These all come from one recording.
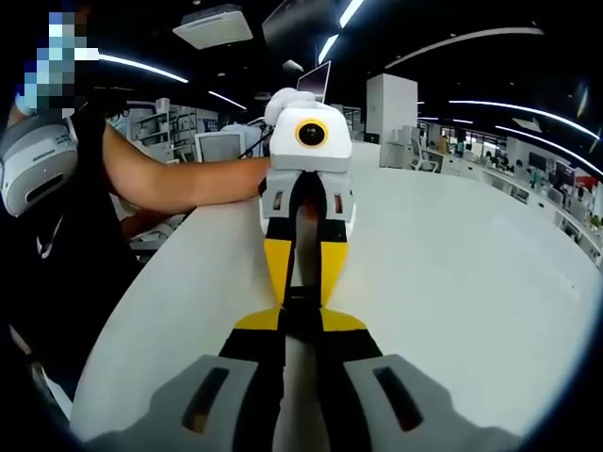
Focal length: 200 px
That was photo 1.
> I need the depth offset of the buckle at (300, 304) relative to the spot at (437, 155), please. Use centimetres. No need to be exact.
-241 cm.
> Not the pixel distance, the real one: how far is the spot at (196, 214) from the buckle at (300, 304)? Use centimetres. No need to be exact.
26 cm.
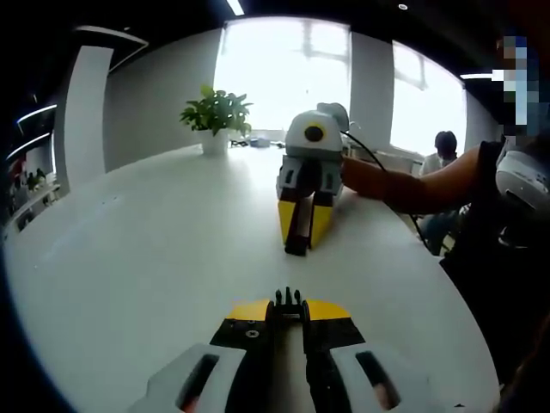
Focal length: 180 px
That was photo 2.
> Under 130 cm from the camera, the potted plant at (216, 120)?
Yes.
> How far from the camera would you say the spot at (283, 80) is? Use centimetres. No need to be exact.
193 cm.
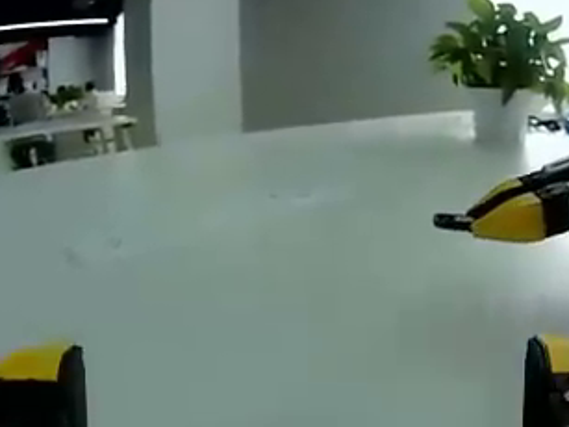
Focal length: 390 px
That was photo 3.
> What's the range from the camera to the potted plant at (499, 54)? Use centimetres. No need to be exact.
73 cm.
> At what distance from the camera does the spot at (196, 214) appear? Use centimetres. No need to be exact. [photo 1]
30 cm.
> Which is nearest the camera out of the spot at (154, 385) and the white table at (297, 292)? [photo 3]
The spot at (154, 385).
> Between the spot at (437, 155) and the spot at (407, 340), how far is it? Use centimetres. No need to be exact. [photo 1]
349 cm.
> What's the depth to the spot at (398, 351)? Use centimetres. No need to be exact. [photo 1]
10 cm.
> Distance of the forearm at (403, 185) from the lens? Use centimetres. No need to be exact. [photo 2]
32 cm.
